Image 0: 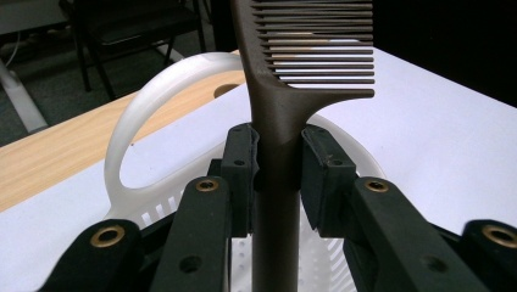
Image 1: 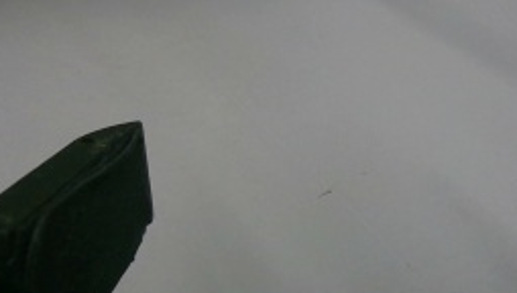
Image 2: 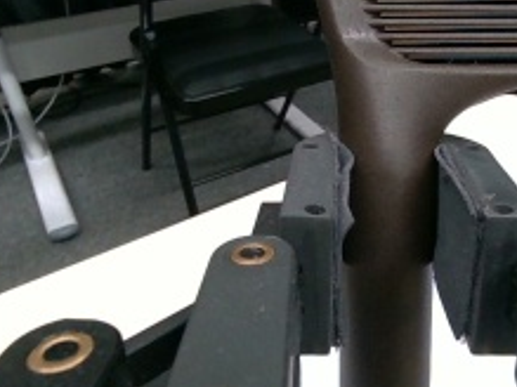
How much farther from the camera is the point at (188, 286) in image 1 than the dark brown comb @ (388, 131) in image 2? 0.062 m
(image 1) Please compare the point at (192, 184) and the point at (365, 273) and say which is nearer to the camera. the point at (365, 273)
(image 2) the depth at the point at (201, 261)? 0.373 m
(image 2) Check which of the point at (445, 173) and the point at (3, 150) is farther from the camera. the point at (3, 150)
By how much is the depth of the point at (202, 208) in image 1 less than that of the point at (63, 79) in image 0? 1.156 m
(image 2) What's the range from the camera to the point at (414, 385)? 0.102 m
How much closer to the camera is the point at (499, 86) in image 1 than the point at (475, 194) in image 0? 0.039 m
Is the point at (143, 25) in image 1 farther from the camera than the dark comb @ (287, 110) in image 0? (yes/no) yes
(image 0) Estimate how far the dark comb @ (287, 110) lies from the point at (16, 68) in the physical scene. 1.817 m
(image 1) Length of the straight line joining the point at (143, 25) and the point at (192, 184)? 0.122 m
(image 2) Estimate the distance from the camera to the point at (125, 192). 1.506 m
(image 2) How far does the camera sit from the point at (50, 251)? 1.351 m
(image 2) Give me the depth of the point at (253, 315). 0.064 m
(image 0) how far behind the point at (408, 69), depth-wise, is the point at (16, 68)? 0.953 m
